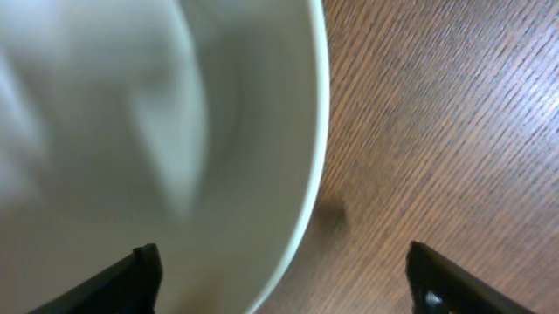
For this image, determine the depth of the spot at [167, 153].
13.9 centimetres
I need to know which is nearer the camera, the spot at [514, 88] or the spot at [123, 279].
the spot at [123, 279]
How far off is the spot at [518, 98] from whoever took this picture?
10.5 centimetres
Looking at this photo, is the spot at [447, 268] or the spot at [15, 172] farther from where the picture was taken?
the spot at [15, 172]
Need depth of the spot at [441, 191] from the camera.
12.0 centimetres
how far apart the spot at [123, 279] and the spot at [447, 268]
8.6 centimetres
